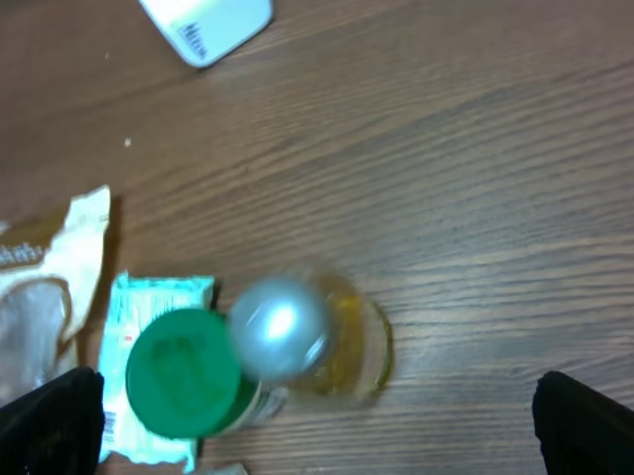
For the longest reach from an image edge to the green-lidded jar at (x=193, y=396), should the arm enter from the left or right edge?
Right.
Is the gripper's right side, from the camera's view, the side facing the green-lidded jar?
No.
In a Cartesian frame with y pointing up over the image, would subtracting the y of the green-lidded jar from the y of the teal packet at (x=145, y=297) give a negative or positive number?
Positive.
